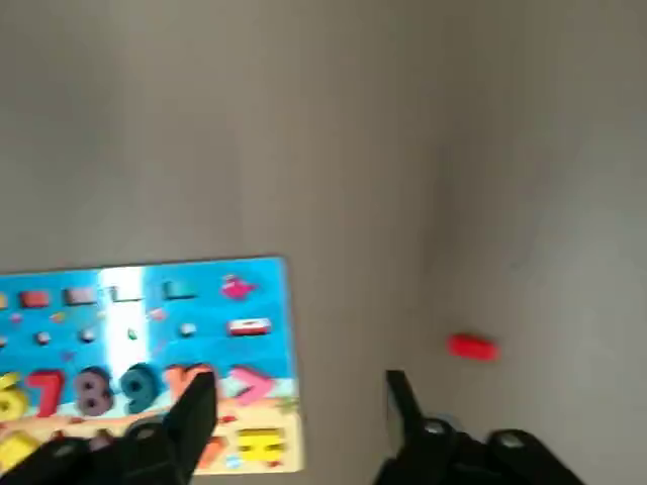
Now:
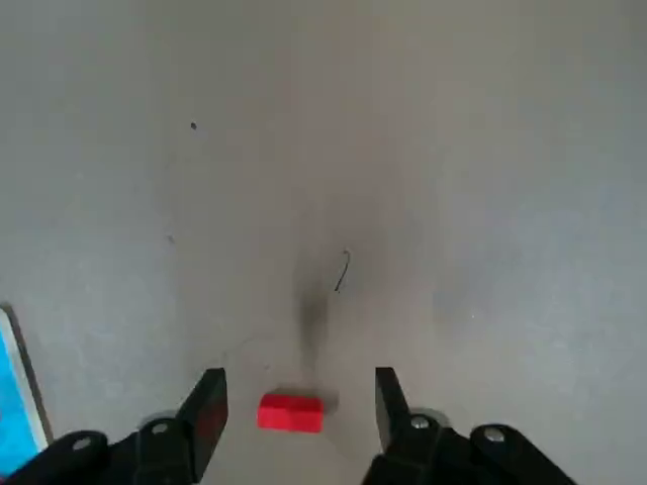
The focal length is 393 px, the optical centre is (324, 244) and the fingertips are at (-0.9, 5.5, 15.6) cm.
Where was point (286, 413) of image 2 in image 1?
[469, 346]
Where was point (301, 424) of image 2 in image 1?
[481, 354]
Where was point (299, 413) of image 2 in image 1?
[478, 346]
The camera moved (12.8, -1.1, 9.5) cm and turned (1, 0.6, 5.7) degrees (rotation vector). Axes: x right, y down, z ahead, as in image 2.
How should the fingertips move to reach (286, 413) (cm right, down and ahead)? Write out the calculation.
Same point in image 1: (469, 346)
Lens distortion: small
Corrected for the turn = (469, 346) rotated by (-1, -0.6, -5.7) degrees = (475, 338)
Parallax in x = 475 − 286 = 189 px
Pixels from centre = 475 − 324 = 151 px
Depth = (focal length × move right − pixels from centre × move ahead) ÷ parallax = (393 × 12.8 − 151 × 9.5) ÷ 189 = (5030.4 − 1434.5) ÷ 189 = 3595.9 ÷ 189 = 19.0 cm
Right of the camera = (x − centre x) × depth ÷ focal length = (286 − 324) × 19.0 ÷ 393 = -1.8 cm
Down from the camera = (y − centre y) × depth ÷ focal length = (413 − 244) × 19.0 ÷ 393 = 8.2 cm
Offset = (right, down, depth) − fingertips = (-1.8, 8.2, 19.0) − (-0.9, 5.5, 15.6) = (-0.9, 2.7, 3.4) cm
Would the fingertips close on that exact spot? no
